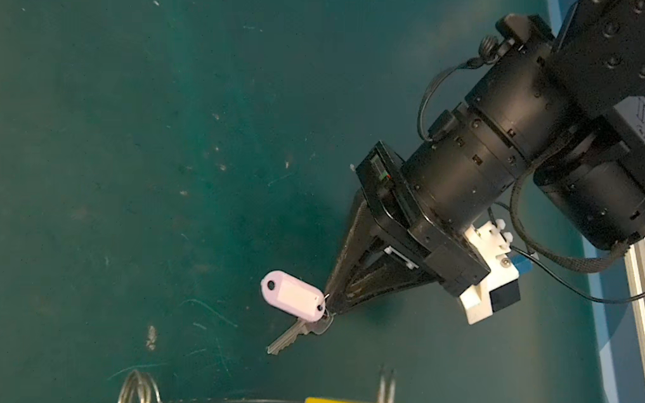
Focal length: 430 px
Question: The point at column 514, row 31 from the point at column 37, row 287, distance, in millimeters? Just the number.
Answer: 272

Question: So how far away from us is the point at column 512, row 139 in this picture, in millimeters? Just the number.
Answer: 226

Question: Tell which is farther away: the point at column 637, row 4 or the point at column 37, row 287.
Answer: point at column 37, row 287

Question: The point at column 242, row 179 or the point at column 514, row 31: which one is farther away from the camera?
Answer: point at column 242, row 179

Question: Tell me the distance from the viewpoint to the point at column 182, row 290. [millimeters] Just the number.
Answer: 250

